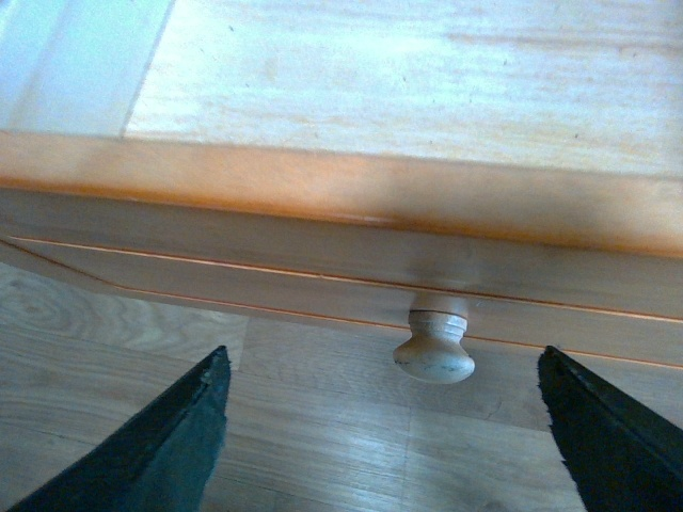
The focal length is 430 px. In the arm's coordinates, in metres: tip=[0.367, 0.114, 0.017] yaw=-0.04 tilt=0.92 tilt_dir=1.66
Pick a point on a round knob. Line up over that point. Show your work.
Round knob: at (434, 346)
Going straight down, the gripper lands at: (405, 414)
Gap right in the image ~ 0.015 m
Gap up in the image ~ 0.007 m
Image right, in the arm's axes = (cos(yaw), sin(yaw)) = (cos(-0.04), sin(-0.04)) = (0.999, -0.040)
Image up, in the arm's axes = (-sin(yaw), cos(yaw)) = (0.040, 0.999)
Move = gap right * image right + gap up * image up = 0.015 * (0.999, -0.040) + 0.007 * (0.040, 0.999) = (0.015, 0.006) m
Goal = tip + move = (0.367, 0.114) + (0.015, 0.006) = (0.382, 0.120) m
Length of the move = sqrt(0.015**2 + 0.006**2) = 0.016 m
Lined up before the move (within 0.02 m)? 0.016 < 0.02, so yes
